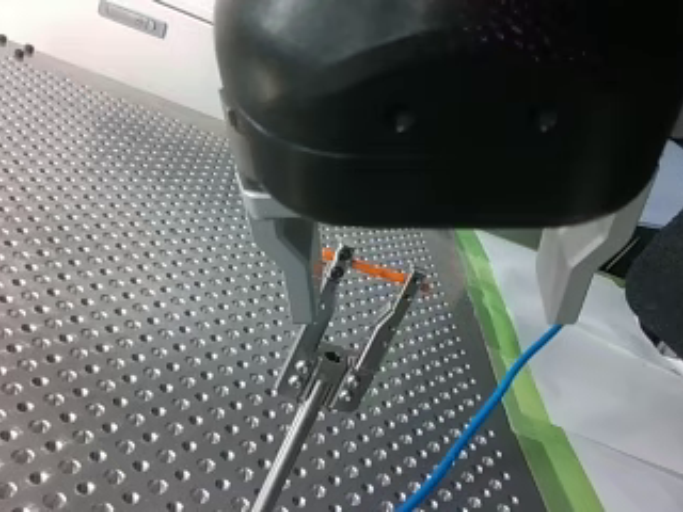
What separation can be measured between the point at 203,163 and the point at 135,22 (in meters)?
0.605

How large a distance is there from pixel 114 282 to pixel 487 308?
1.177 ft

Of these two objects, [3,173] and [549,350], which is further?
[549,350]

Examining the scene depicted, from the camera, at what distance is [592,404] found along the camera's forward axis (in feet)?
1.826

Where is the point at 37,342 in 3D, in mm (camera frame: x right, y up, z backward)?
(-167, -48, -370)

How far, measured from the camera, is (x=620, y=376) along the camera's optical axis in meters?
0.651

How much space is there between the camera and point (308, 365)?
0.754 feet

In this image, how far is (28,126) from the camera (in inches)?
23.83

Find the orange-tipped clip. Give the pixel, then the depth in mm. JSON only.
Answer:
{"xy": [385, 327], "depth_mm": 223}

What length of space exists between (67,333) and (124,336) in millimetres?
32

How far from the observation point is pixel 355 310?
53.5 cm

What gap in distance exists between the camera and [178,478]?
32.4 centimetres

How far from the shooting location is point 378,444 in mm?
394

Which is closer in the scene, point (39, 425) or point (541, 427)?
point (39, 425)

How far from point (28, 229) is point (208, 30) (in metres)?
0.809

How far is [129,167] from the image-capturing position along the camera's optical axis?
61.2 centimetres

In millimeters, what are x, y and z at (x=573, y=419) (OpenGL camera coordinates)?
(189, -133, -515)

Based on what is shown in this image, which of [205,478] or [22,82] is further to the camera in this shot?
[22,82]
